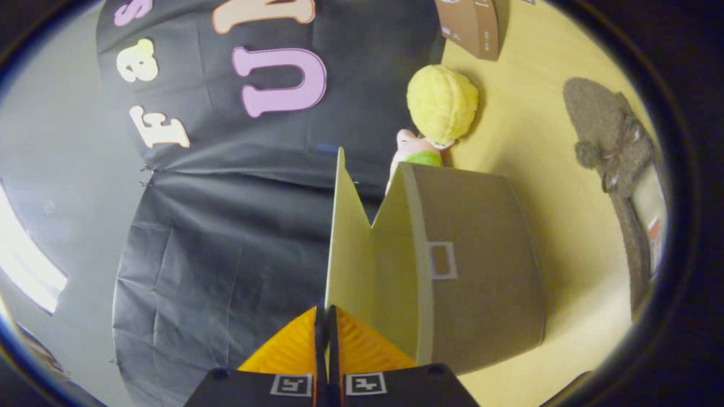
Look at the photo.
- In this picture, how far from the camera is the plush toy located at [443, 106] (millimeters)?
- About 342 mm from the camera.
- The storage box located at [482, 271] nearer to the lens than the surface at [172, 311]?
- Yes.
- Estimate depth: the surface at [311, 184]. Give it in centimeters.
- 95.9 cm from the camera.
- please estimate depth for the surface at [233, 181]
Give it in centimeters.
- It's roughly 90.2 cm from the lens.
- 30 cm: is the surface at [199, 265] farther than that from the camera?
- Yes.
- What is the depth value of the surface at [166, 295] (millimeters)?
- About 627 mm from the camera.
